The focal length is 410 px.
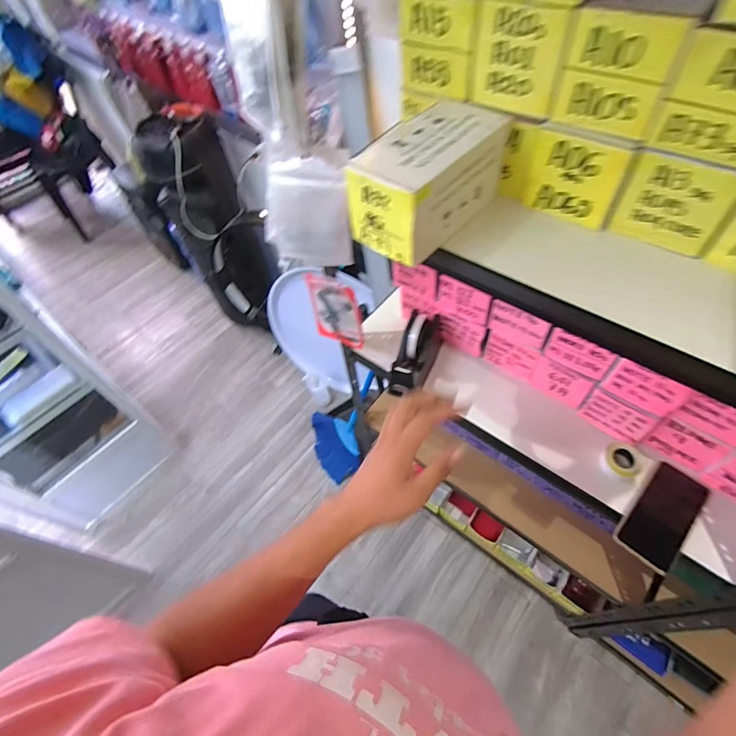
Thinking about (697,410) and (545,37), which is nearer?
(545,37)

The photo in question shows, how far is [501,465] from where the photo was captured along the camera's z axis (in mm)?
1023

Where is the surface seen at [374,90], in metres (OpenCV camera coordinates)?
(0.014, -0.608, 0.896)

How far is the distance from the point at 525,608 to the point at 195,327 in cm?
181.5

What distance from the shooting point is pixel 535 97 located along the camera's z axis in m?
0.425

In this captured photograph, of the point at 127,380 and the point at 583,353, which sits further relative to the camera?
the point at 127,380

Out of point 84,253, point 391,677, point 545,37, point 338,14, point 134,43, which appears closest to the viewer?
point 391,677

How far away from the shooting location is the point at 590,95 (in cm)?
39.3

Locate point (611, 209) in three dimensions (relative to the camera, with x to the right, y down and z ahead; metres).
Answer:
(0.267, -0.174, 0.449)

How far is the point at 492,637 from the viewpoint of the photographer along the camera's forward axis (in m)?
1.244

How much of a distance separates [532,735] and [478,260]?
1267 millimetres

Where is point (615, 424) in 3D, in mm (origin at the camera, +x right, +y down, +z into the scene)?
(404, 92, 667)

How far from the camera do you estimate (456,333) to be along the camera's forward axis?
0.797 m

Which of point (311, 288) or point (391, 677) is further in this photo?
point (311, 288)

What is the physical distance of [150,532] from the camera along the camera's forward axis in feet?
4.837

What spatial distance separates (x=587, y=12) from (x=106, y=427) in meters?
1.502

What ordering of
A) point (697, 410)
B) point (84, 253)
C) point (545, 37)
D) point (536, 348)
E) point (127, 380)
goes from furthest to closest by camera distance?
1. point (84, 253)
2. point (127, 380)
3. point (536, 348)
4. point (697, 410)
5. point (545, 37)

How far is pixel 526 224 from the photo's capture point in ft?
1.629

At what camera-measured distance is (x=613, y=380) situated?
61.3 cm

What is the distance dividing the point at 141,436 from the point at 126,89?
1276 millimetres

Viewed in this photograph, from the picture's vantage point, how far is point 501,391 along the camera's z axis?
77.1 cm

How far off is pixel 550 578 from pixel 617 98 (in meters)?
1.180

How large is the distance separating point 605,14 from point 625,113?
0.082 m
